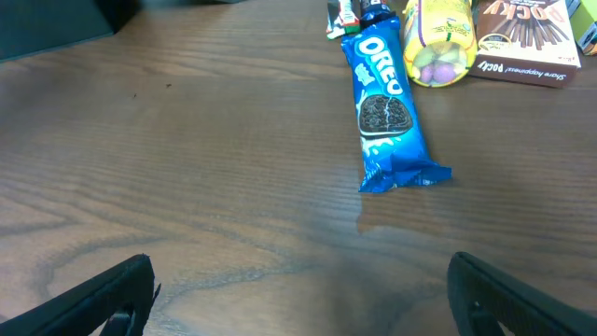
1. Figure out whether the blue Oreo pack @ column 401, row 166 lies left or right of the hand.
right
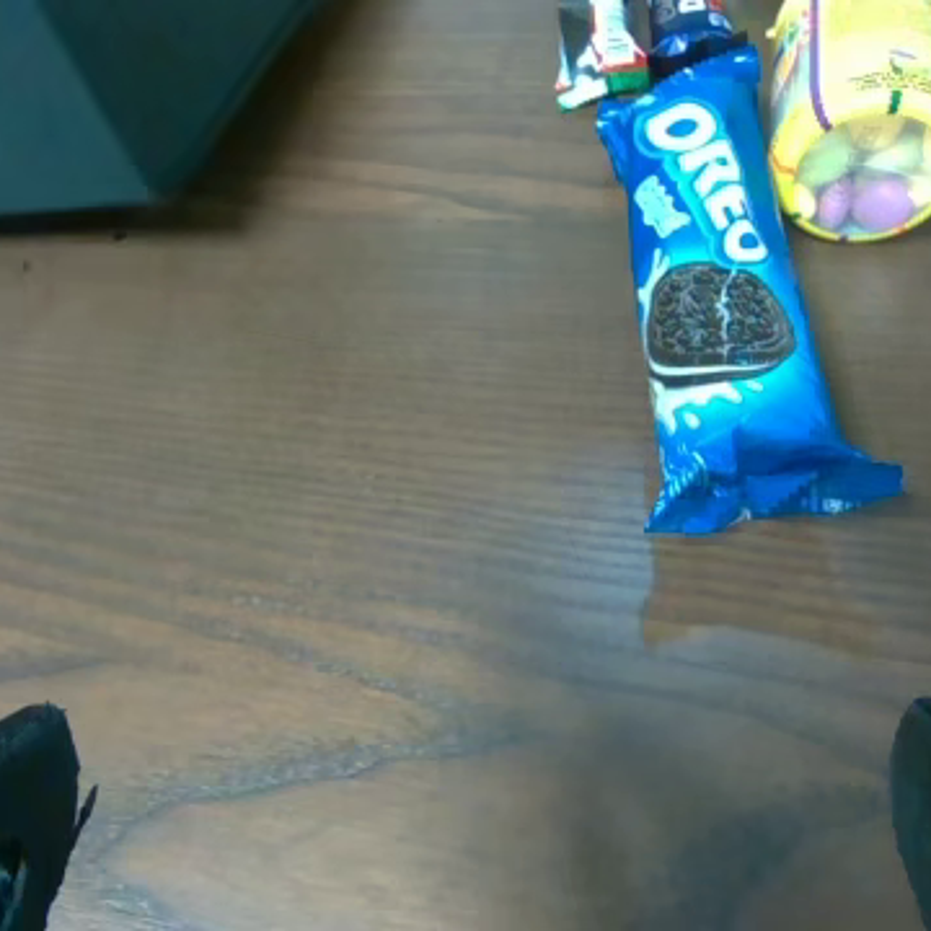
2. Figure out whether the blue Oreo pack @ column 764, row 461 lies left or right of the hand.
right
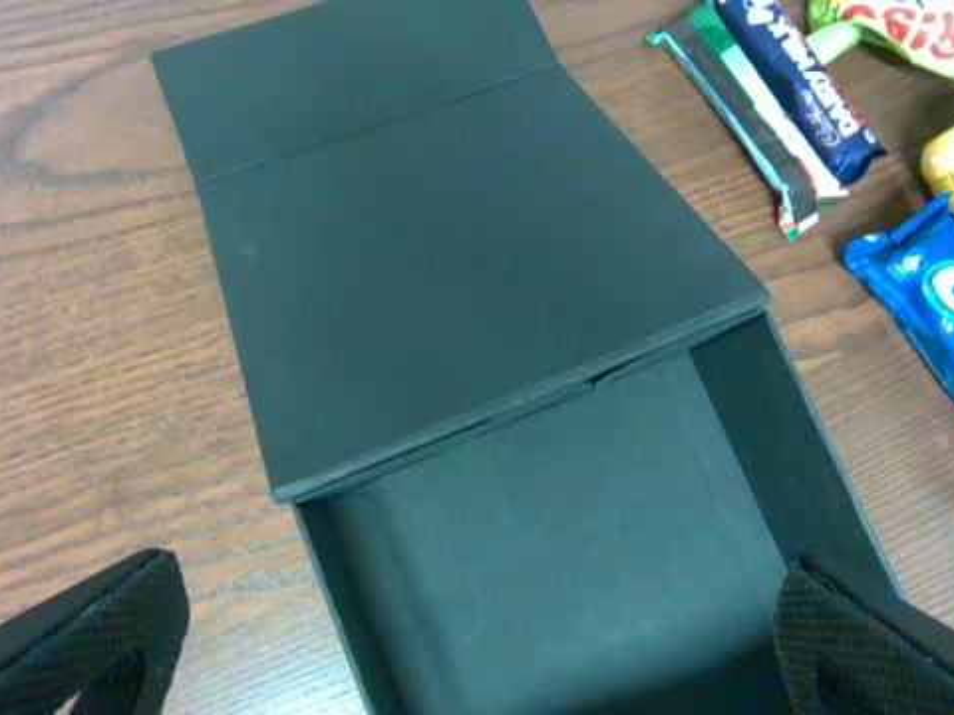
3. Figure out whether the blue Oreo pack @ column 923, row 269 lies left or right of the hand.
right
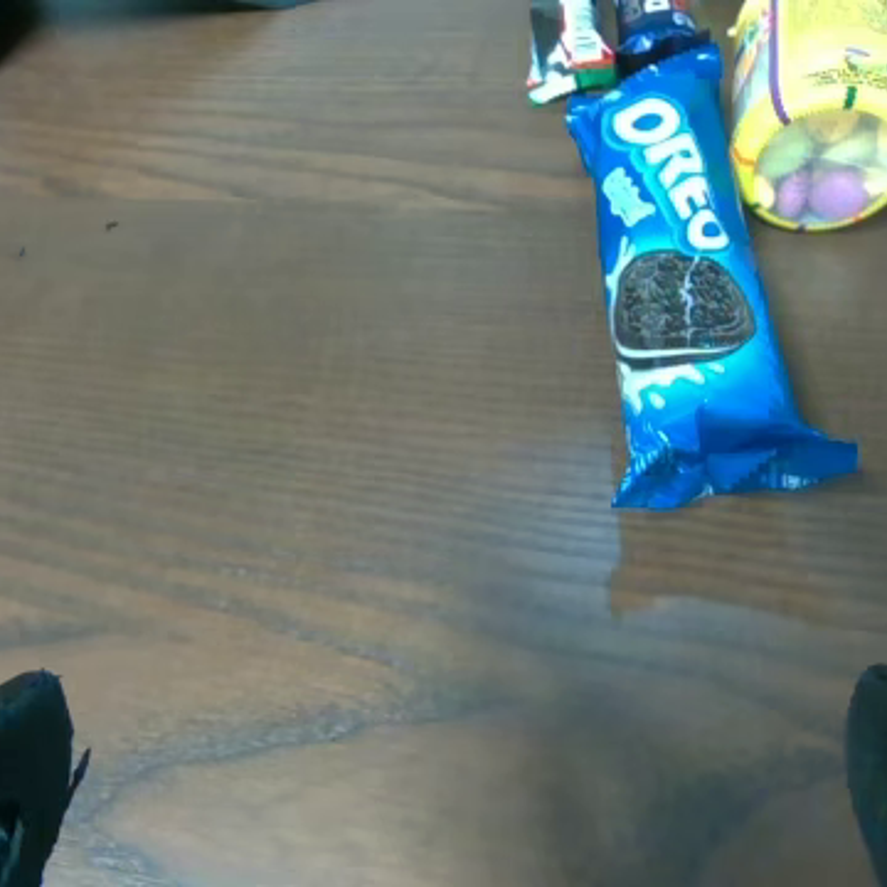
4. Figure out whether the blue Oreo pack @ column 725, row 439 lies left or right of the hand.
right
